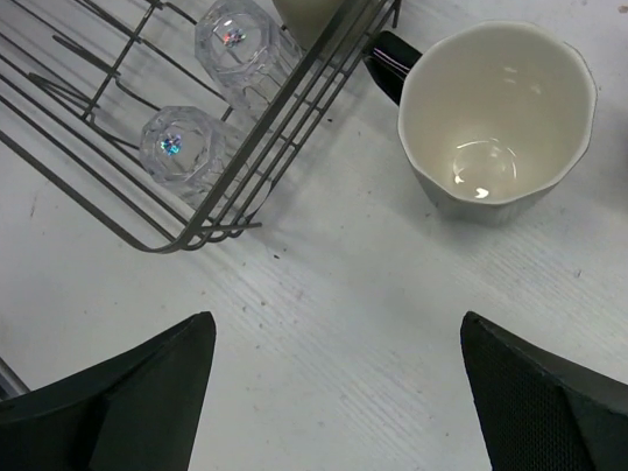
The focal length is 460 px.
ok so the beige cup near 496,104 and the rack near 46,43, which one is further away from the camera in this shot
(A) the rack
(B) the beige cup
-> (A)
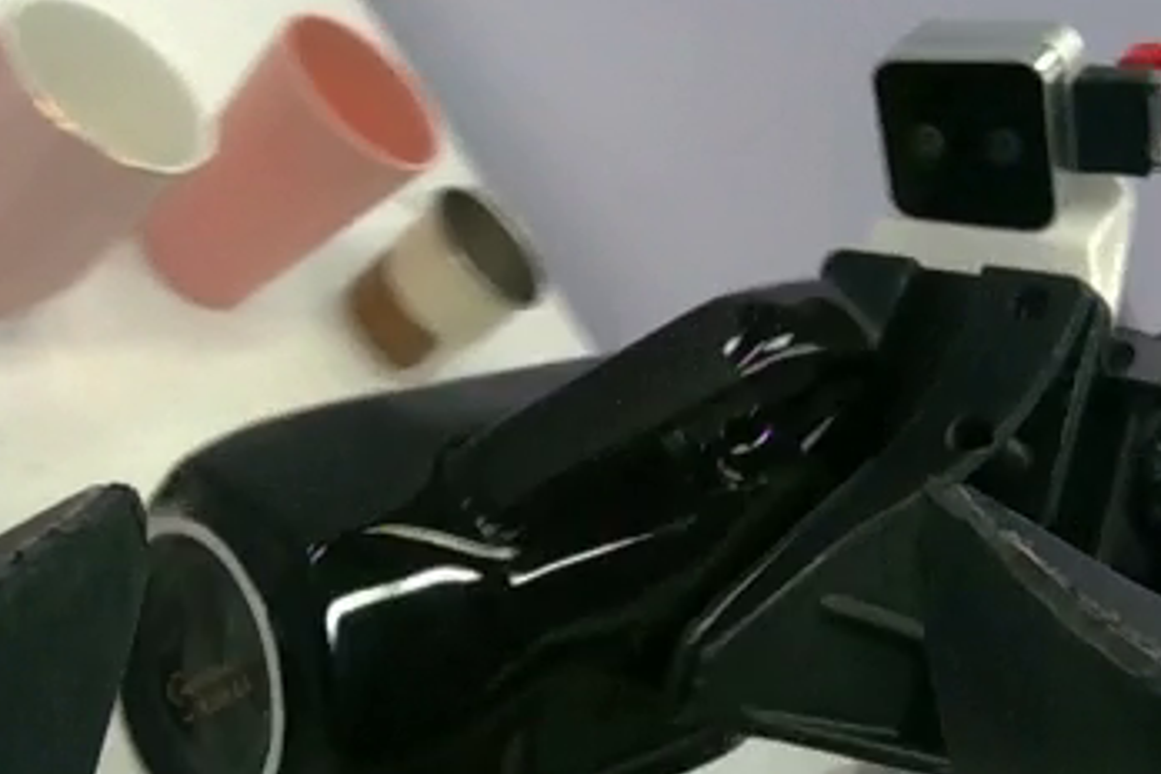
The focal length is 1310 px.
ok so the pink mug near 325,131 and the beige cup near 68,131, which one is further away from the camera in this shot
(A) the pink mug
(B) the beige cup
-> (A)
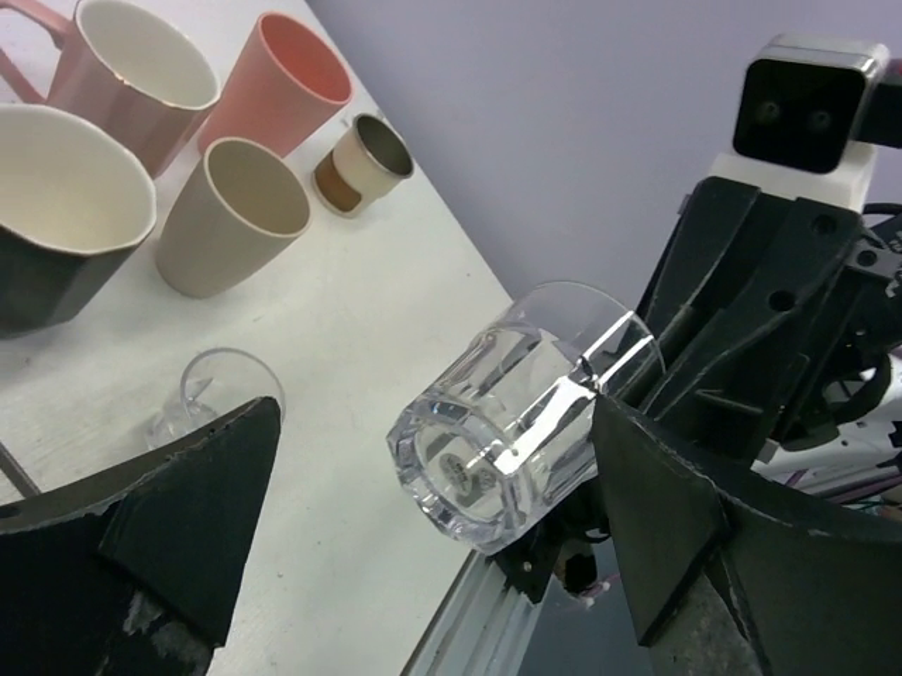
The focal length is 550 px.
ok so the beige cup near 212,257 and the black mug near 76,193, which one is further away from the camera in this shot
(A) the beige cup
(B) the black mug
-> (A)
